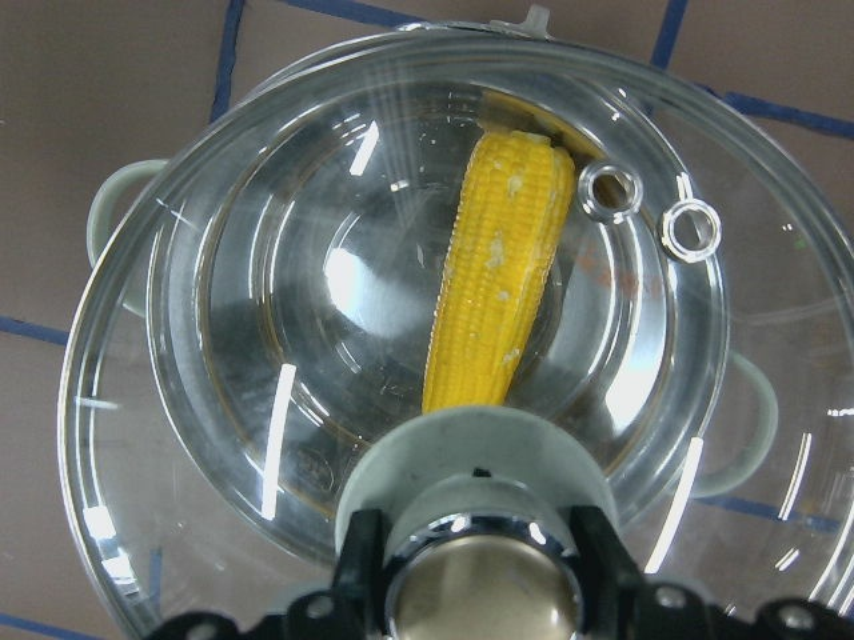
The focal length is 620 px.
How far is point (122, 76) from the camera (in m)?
0.37
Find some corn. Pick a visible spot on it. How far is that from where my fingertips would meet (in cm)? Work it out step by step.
Where the fingertips would meet: pixel (475, 543), depth ≈ 16.0 cm
Corn: pixel (517, 186), depth ≈ 27.7 cm
Ahead = object depth − fingertip depth = 27.7 − 16.0 = 11.7 cm
Right of the fingertips ≈ 2.7 cm
Down from the fingertips ≈ -11.8 cm
Total distance = √(ahead² + right² + down²) = √(11.7² + 2.7² + (-11.8)²) = 16.8 cm
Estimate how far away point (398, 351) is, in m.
0.30
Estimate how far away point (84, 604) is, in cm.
46.1
